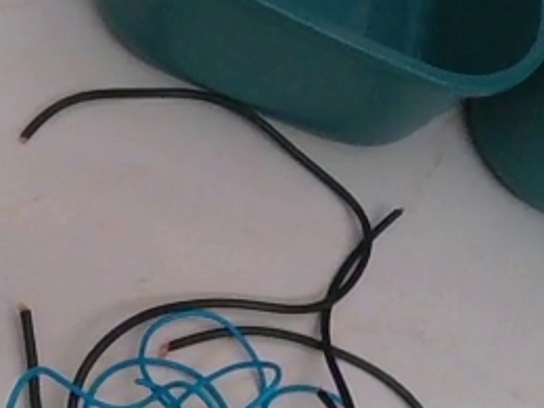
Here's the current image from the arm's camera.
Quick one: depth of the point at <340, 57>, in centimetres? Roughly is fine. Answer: about 27 cm
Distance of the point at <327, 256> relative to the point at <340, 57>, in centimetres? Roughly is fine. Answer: about 7 cm
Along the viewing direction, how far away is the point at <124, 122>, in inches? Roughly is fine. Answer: about 11 in
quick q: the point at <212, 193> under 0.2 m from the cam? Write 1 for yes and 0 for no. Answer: 0
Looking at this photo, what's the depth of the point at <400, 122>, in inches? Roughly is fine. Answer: about 12 in
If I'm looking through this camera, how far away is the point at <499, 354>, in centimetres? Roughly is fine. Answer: about 32 cm
